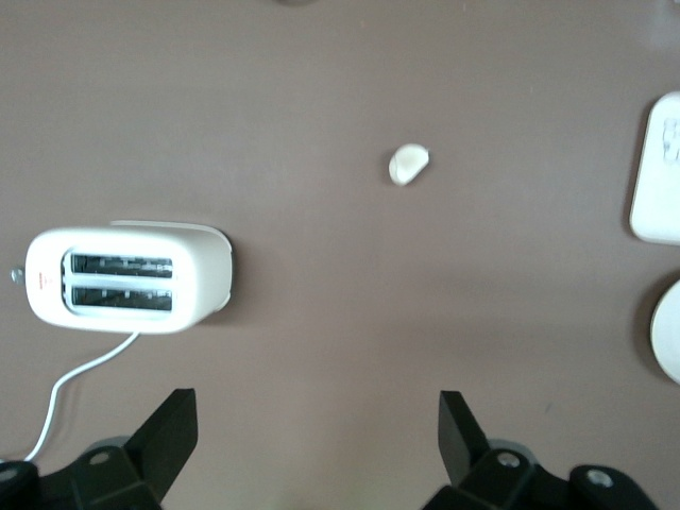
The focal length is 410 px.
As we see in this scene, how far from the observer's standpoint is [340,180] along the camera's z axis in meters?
0.65

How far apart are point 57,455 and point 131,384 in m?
0.19

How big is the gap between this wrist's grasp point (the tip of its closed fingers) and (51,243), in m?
0.50

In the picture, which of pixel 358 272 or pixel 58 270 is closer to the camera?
pixel 58 270

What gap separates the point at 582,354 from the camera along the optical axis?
671 mm

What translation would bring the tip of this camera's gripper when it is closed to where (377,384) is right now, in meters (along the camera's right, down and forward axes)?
(0.067, 0.144, 0.519)

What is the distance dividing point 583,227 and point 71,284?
74.4 cm

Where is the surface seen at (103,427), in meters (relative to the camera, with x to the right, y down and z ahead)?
(-0.412, 0.289, 0.701)

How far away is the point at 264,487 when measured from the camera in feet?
2.32

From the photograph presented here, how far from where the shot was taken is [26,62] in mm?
639

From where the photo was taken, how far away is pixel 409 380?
682 millimetres

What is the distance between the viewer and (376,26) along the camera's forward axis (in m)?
0.62

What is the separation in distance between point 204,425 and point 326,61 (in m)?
0.63

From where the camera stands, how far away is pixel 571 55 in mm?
622

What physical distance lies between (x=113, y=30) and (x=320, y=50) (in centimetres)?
32.3

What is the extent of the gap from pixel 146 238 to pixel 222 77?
291 millimetres

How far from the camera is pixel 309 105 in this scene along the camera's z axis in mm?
638

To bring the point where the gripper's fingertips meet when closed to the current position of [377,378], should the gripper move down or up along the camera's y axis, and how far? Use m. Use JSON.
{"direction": "down", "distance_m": 0.135}

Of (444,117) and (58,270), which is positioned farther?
(444,117)

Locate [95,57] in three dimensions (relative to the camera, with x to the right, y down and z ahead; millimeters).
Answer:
(-387, -315, 637)

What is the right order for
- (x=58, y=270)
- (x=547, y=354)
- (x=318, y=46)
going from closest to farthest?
(x=58, y=270) → (x=318, y=46) → (x=547, y=354)

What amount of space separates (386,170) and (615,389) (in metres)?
0.52

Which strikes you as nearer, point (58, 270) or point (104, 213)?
point (58, 270)

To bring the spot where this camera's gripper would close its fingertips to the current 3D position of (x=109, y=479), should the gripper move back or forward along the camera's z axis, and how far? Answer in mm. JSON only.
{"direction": "back", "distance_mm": 64}

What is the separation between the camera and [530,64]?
0.62 meters

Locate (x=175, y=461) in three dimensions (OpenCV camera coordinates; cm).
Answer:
(-5.5, 6.6, 13.3)

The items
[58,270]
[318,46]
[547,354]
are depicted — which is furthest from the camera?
[547,354]
